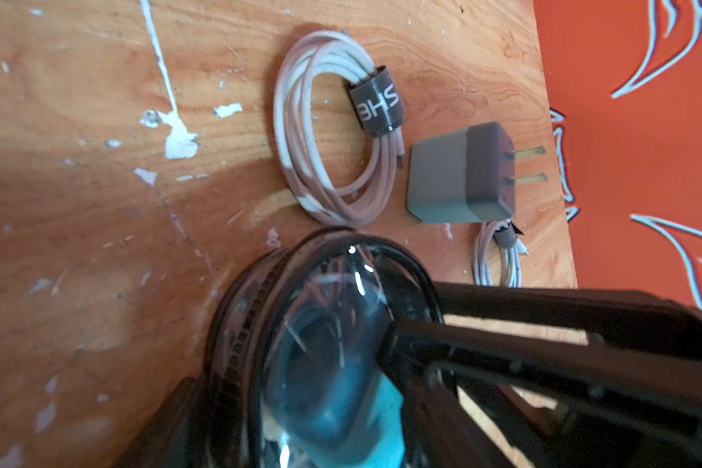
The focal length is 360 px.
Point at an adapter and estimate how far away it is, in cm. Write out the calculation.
Location: (464, 181)
Endpoints: (473, 126), (478, 221)
Size in the image = √((478 − 473)² + (221 − 126)²) = 95 px
True size ≈ 4.4 cm
Depth = focal length × true size ÷ size in the image = 360 × 4.4 ÷ 95 = 16.7 cm
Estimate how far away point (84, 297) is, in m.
0.08
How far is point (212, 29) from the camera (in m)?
0.11
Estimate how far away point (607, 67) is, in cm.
50.5
